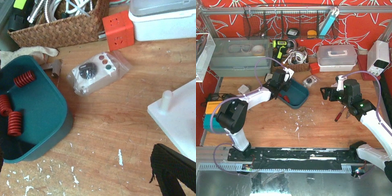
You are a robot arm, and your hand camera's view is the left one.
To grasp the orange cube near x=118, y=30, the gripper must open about six centimetres.
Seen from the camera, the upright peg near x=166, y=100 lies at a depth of twenty-three centimetres.
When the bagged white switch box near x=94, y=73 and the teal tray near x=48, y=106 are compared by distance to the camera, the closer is the bagged white switch box.
